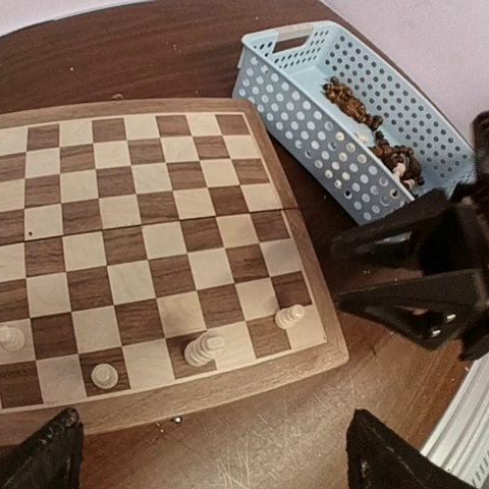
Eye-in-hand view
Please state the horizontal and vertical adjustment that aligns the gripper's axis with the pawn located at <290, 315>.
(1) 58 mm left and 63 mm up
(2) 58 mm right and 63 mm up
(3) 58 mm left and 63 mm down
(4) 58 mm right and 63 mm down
(4) 58 mm right and 63 mm down

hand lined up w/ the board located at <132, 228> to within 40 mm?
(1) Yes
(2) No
(2) No

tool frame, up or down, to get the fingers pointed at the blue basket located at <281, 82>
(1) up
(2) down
(1) up

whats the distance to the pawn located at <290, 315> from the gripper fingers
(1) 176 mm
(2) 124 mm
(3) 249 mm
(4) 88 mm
(1) 176 mm

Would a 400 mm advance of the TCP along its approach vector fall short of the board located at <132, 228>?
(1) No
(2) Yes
(1) No

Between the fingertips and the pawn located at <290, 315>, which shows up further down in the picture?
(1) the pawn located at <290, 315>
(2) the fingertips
(2) the fingertips

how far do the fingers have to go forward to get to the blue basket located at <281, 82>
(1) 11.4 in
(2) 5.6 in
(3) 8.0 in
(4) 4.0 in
(1) 11.4 in

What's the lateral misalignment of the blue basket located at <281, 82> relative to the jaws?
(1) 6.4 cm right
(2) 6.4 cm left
(1) 6.4 cm right

